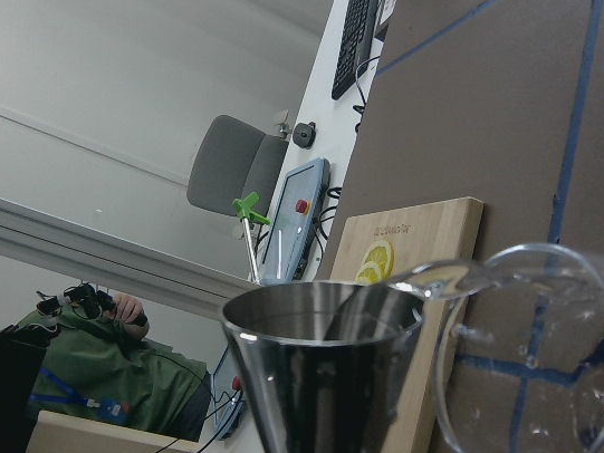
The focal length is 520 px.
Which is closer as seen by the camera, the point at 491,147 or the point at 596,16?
the point at 596,16

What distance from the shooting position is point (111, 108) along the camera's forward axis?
2.522m

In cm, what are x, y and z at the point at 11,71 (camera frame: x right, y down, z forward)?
(-137.0, -73.0, 238.2)

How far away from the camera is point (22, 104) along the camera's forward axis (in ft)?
7.838

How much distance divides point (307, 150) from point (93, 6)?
168.6cm

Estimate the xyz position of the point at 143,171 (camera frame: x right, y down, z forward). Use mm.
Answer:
(-785, -274, 2540)

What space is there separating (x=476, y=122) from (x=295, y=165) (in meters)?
0.832

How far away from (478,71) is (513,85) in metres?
0.050

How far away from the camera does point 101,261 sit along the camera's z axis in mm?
739

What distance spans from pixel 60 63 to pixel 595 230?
2639 millimetres

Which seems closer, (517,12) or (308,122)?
(517,12)

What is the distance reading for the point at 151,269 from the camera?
2.334 feet

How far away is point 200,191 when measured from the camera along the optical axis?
226.9cm

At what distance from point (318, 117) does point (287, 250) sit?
0.305m

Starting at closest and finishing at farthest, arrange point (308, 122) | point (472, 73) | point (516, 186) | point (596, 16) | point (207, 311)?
point (596, 16) < point (516, 186) < point (472, 73) < point (207, 311) < point (308, 122)

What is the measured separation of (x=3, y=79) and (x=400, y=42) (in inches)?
93.21

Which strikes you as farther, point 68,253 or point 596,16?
point 68,253

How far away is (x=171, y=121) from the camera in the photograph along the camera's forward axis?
2615 millimetres

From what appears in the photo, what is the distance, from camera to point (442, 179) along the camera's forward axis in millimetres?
516

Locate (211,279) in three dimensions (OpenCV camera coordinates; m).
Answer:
(-0.123, 0.072, 0.701)

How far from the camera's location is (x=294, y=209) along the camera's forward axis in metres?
1.178

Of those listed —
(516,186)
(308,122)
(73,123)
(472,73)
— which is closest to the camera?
(516,186)

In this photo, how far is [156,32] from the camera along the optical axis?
8.162ft
